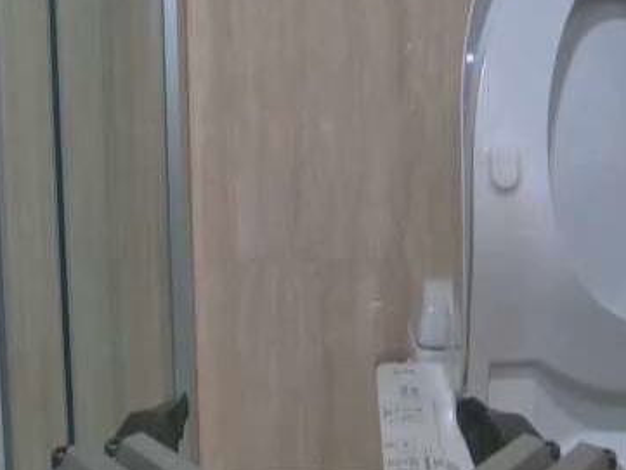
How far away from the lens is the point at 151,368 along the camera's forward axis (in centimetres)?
99.6

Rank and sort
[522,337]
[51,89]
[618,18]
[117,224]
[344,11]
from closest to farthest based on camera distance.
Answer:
[51,89]
[522,337]
[618,18]
[117,224]
[344,11]

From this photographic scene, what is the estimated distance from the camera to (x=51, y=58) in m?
0.525

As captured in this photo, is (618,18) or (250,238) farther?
(250,238)

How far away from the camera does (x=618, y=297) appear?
628 mm

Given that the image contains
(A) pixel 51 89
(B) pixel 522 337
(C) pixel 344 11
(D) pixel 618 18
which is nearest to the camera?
(A) pixel 51 89

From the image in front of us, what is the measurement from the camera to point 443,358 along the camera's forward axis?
77.2cm

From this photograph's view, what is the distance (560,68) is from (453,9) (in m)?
0.314

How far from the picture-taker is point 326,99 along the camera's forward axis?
0.968 m

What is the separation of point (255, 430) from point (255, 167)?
0.355 metres

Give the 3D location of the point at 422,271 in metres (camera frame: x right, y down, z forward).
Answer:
(0.185, 0.047, 0.959)

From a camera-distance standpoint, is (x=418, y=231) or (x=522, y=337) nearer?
(x=522, y=337)

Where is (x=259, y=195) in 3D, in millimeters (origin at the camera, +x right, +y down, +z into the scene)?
(-97, -53, 984)

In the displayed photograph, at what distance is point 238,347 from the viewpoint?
1.001 m

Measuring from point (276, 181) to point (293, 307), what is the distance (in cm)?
17.0

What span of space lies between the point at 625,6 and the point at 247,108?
57.9 centimetres

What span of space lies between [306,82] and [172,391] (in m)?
0.479

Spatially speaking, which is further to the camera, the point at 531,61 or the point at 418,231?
the point at 418,231

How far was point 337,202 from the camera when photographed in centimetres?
97.2

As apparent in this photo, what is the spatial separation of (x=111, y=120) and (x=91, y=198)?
0.406 ft

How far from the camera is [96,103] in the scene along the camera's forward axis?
682mm

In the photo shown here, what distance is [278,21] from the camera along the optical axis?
0.968 metres

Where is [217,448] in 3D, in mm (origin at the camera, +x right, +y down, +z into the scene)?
(-176, 292, 1013)
